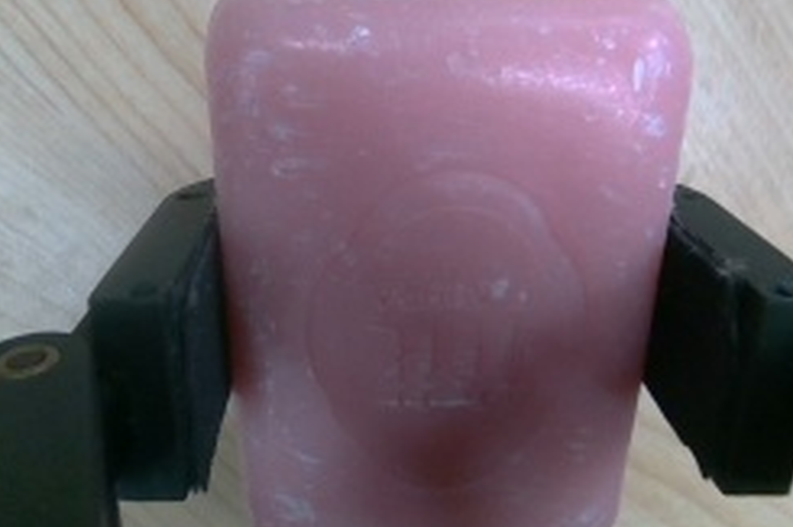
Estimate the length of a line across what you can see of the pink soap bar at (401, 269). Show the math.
Physical size ≈ 4.5 cm
Edge pixels: (228, 269), (655, 269)
Size in pixels = 655 − 228 = 427 px
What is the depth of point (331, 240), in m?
0.071
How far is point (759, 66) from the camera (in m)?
0.136
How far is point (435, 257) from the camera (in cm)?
7.1
